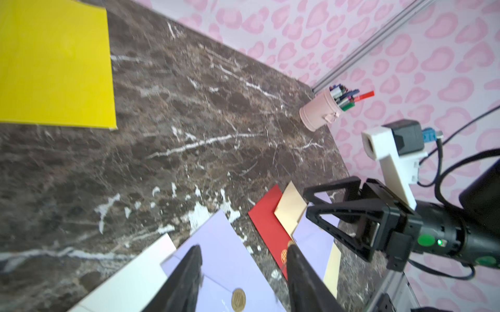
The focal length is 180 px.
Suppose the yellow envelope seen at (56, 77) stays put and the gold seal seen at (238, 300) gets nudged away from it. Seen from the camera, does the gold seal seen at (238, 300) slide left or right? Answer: right
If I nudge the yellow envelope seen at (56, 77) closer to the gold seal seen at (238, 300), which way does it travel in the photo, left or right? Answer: right
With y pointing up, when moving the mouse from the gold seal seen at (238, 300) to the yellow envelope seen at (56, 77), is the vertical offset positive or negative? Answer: positive
